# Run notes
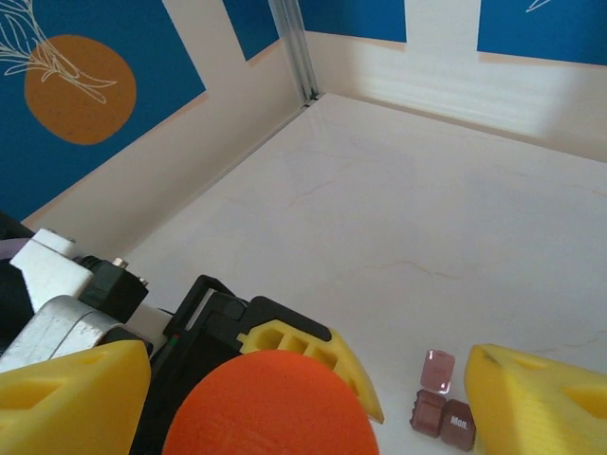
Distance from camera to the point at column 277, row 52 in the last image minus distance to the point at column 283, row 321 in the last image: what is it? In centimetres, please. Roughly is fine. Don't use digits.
sixty-five centimetres
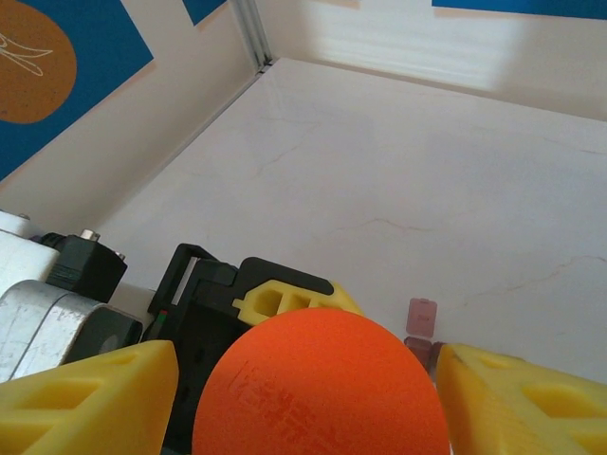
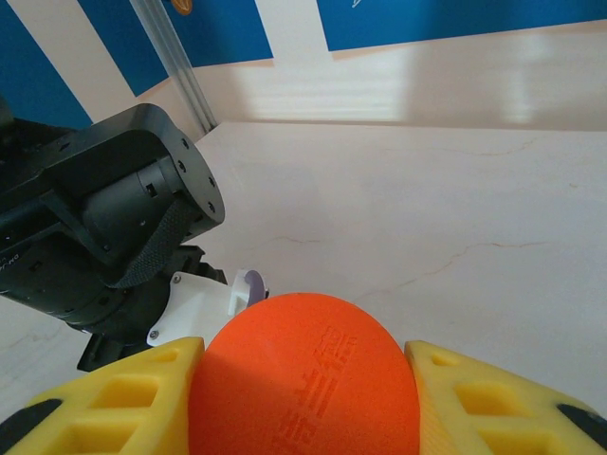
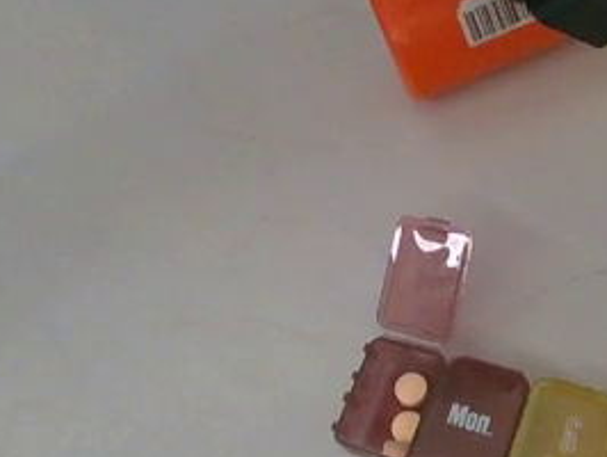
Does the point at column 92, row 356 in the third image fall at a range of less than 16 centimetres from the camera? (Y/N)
N
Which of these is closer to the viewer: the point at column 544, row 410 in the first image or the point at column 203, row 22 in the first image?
the point at column 544, row 410 in the first image
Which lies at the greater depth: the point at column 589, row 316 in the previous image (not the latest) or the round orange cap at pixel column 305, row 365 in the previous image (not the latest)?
the point at column 589, row 316 in the previous image (not the latest)
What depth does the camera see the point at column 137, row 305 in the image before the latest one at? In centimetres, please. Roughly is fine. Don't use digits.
twenty-three centimetres
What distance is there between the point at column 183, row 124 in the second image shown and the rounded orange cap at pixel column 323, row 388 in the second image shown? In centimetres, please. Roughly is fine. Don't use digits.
seventy-nine centimetres
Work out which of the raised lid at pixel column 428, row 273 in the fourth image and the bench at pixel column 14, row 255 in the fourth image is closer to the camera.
the raised lid
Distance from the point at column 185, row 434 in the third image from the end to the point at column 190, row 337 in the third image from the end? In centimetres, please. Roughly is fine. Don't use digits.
four centimetres
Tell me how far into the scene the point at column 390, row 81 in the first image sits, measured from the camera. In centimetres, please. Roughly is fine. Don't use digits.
seventy-two centimetres
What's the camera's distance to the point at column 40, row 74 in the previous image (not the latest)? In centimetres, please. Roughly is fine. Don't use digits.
sixty-five centimetres
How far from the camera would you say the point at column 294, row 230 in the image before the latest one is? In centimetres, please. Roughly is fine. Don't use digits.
fifty centimetres
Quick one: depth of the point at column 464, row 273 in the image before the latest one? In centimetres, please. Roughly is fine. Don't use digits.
thirty-seven centimetres
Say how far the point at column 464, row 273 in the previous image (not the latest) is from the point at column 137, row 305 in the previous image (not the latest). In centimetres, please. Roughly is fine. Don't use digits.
thirty centimetres
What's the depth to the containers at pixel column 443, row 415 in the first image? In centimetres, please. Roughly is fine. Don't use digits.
thirty-six centimetres
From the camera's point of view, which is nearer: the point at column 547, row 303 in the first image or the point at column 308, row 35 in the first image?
the point at column 547, row 303 in the first image
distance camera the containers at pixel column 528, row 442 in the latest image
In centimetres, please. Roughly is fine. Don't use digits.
twenty-six centimetres
